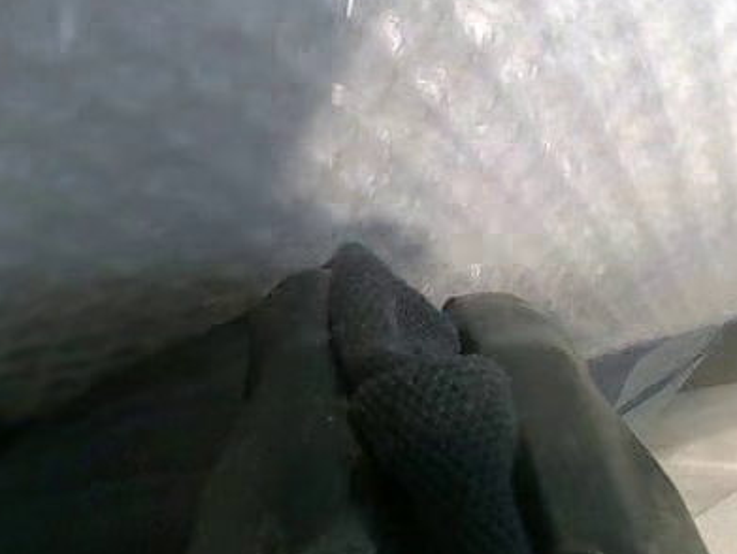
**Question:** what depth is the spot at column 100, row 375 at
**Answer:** Relative to the camera, the spot at column 100, row 375 sits at a depth of 137 mm.

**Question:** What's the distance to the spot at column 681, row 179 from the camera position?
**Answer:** Measured from the camera, the spot at column 681, row 179 is 130 mm away.

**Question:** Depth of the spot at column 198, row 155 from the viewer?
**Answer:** Seen from the camera, the spot at column 198, row 155 lies at a depth of 94 mm.

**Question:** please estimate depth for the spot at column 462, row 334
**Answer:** The spot at column 462, row 334 has a depth from the camera of 81 mm.

